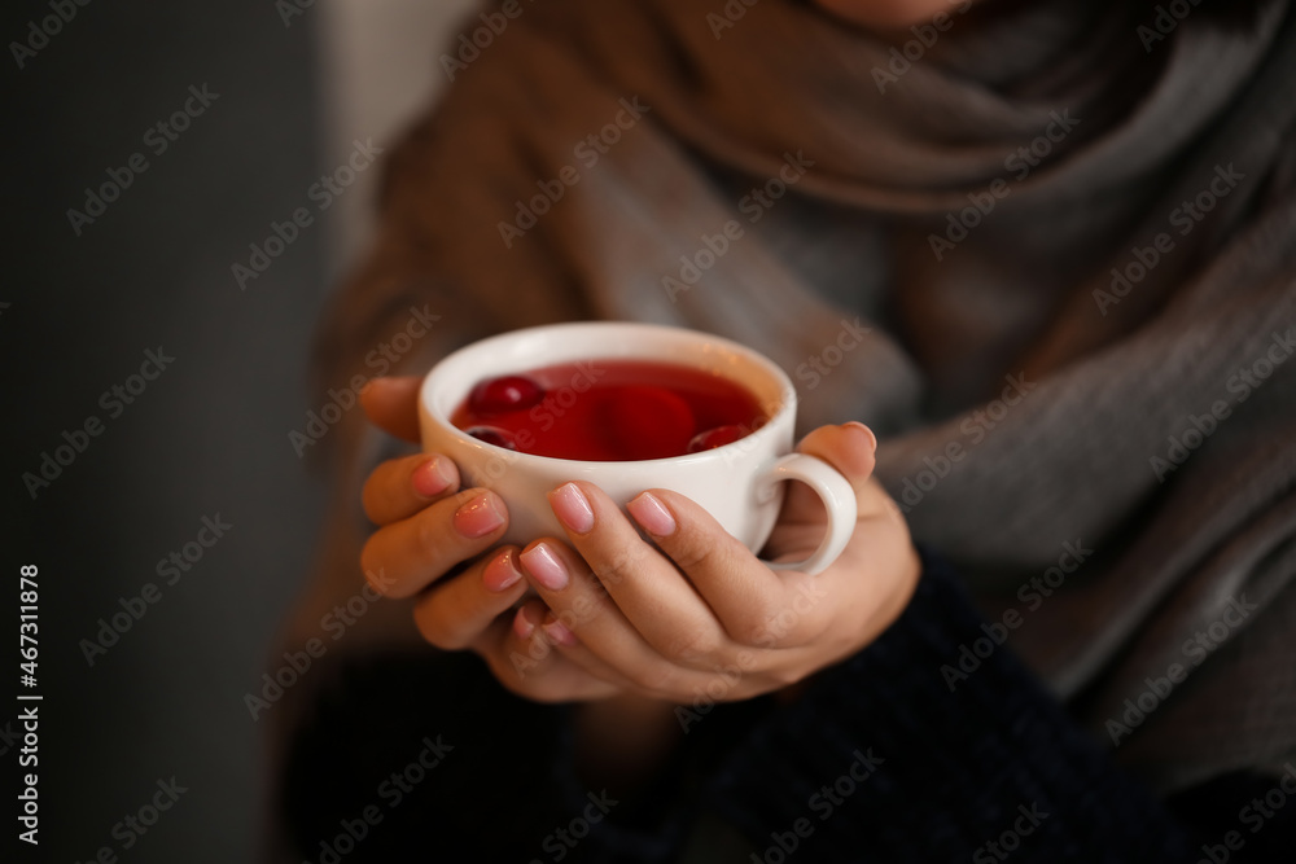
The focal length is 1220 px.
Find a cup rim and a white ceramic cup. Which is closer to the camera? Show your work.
Cup rim: at (621, 329), depth ≈ 36.8 cm
White ceramic cup: at (695, 477), depth ≈ 29.7 cm
Depths: 29.7 < 36.8
Closer to the camera: white ceramic cup
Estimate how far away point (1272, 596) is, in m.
0.404
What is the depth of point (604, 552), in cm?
29.2
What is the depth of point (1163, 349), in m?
0.423
